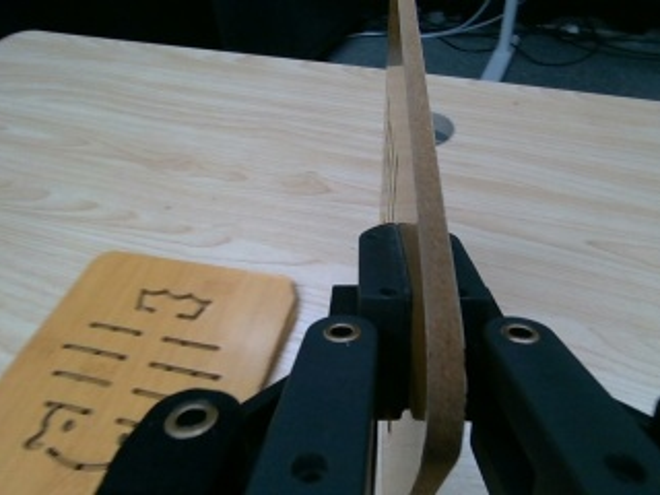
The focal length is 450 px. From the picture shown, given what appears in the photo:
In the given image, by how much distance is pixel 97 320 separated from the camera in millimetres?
264

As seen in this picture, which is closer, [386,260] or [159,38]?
[386,260]

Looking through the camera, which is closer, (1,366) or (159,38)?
(1,366)

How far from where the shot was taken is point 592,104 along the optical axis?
1.136ft

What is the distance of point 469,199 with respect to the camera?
0.297m

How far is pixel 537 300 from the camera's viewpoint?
9.43 inches

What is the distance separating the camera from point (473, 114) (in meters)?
0.358

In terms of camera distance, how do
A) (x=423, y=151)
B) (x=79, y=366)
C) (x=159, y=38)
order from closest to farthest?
(x=423, y=151), (x=79, y=366), (x=159, y=38)

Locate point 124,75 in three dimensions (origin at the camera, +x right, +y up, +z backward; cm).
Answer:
(-21.1, 17.8, -48.1)

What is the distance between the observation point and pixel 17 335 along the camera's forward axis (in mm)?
277

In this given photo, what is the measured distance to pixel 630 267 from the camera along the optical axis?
0.800ft

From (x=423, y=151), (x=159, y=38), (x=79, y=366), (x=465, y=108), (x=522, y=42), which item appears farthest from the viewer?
(x=522, y=42)

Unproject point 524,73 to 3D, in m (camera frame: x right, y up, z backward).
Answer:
(0.693, 0.620, -1.532)

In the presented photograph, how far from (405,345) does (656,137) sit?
0.339m

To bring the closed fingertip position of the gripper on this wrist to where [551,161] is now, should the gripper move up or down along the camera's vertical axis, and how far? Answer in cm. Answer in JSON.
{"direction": "up", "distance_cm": 6.8}

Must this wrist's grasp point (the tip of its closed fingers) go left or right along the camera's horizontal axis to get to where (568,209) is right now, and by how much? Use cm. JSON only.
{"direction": "right", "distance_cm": 13.6}

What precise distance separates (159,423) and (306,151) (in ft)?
1.025

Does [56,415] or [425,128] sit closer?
[425,128]

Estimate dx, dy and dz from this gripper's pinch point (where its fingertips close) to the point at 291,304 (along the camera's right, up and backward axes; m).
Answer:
(-0.039, -0.025, -0.144)

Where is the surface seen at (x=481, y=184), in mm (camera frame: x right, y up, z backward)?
(106, 44, -304)

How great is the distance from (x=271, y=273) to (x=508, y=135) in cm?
20.9

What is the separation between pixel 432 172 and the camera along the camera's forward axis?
0.087 meters

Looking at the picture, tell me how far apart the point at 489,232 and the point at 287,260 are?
0.421ft

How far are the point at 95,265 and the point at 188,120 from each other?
16.9cm

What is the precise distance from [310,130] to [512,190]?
16.9cm

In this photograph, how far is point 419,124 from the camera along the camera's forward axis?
94mm

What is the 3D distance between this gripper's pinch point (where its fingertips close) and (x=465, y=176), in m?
0.222
